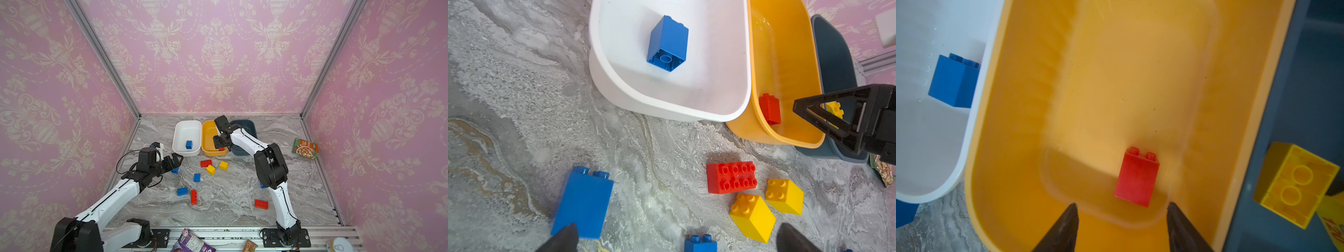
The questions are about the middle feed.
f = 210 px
### am i left of the long red brick at pixel (732, 176)
True or false?
true

### What is the distance that the fingertips are from the blue brick at pixel (668, 43)? Roughly is fine. Write numbers in words.
seventeen centimetres

### What's the distance to the long red brick at pixel (732, 176) from the camera position? Roughly is fine. Write numbers in words.
twenty-four centimetres

